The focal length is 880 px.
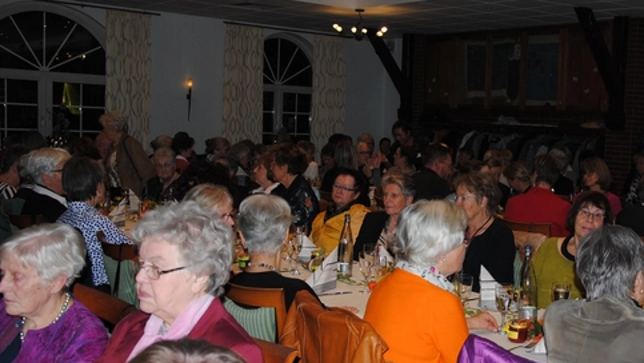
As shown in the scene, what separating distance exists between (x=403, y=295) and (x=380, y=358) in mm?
391

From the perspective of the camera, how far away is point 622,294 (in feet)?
9.26

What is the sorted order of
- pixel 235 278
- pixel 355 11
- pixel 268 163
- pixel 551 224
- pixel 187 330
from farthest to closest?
pixel 355 11 → pixel 268 163 → pixel 551 224 → pixel 235 278 → pixel 187 330

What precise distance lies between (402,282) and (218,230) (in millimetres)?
700

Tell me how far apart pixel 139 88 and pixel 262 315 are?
11.7m

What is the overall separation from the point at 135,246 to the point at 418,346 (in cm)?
251

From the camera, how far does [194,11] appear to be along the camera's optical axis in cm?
1473

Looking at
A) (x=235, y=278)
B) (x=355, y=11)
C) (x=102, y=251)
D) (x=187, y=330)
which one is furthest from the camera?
(x=355, y=11)

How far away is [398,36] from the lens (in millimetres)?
17060

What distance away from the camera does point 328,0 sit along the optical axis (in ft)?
42.5

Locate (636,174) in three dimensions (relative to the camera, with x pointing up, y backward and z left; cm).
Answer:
(10, -1126, -413)

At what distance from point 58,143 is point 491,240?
34.0 feet

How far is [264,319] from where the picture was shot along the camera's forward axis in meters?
3.67

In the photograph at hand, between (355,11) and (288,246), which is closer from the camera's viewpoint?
(288,246)

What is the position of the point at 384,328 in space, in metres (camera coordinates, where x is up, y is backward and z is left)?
(-0.53, -3.14, -0.22)

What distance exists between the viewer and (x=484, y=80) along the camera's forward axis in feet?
51.5

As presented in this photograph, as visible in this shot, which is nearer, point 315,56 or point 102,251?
point 102,251

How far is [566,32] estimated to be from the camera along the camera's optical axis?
13.9m

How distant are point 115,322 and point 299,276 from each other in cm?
179

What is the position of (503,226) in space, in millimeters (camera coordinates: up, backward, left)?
(-277, -5398, -1128)

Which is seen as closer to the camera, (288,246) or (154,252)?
(154,252)

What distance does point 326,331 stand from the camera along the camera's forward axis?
9.95ft

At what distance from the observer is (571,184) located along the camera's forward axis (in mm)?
9915
